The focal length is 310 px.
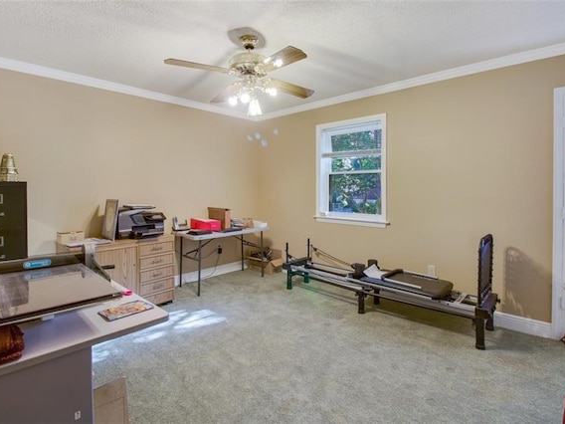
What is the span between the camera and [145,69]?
3108 millimetres

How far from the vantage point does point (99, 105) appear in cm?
346

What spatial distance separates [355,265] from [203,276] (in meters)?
2.26

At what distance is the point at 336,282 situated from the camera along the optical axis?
3749 mm

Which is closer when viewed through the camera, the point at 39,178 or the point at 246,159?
the point at 39,178

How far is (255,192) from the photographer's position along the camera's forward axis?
17.4 feet

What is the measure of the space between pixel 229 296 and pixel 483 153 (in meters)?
3.18

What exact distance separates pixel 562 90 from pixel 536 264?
1.53m

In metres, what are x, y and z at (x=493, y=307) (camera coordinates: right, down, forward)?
(1.85, 0.83, 2.77)

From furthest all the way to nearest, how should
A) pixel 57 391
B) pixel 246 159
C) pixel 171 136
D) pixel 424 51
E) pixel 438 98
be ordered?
pixel 246 159, pixel 171 136, pixel 438 98, pixel 424 51, pixel 57 391

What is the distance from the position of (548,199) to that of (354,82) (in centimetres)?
220

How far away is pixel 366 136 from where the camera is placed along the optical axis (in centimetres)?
411

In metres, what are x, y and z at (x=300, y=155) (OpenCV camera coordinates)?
(0.27, -0.85, 4.70)

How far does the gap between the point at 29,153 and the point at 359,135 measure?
12.3 feet

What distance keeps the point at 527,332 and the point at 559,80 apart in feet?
7.39

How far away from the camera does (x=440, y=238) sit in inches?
135

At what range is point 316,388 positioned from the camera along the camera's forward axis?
6.88ft

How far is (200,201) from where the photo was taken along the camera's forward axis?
4513mm

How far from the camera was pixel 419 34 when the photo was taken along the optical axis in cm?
248

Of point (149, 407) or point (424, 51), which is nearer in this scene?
point (149, 407)

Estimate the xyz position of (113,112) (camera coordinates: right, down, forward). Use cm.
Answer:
(-198, -116, 358)

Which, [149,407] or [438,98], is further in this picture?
[438,98]

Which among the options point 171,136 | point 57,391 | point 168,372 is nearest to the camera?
point 57,391
